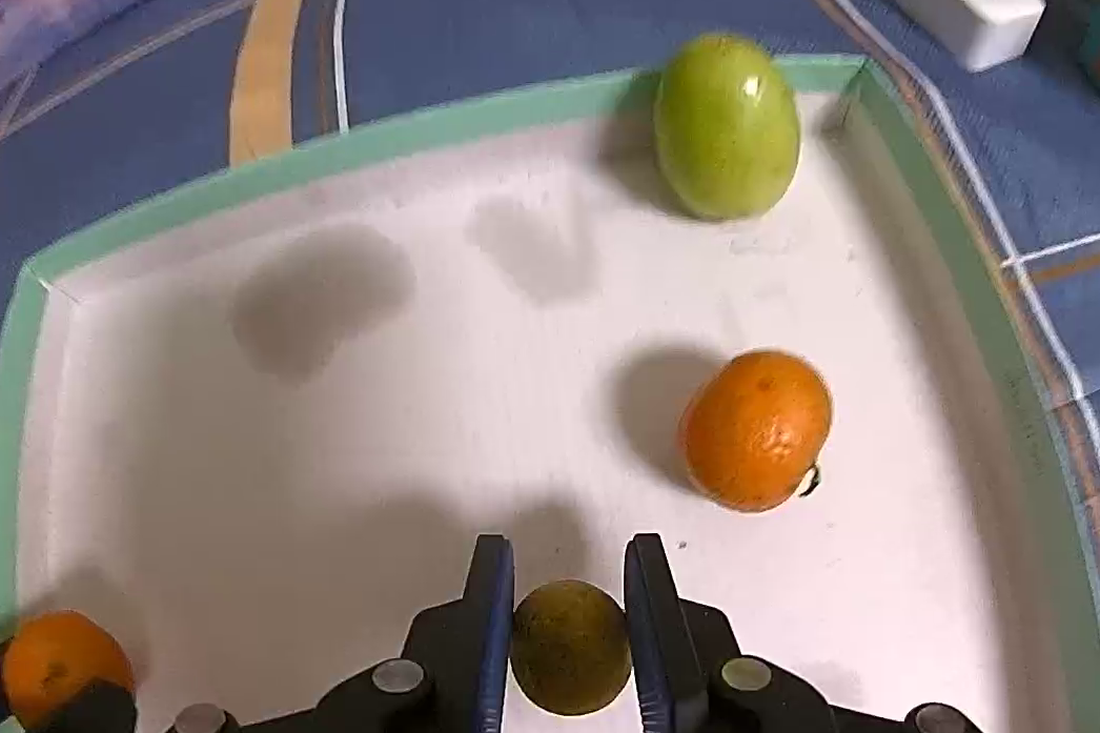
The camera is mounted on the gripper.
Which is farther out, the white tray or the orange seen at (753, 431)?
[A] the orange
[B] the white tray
B
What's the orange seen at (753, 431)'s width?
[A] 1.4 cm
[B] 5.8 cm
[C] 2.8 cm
C
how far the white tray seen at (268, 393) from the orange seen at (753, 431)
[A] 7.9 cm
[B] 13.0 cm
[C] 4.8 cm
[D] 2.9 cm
B
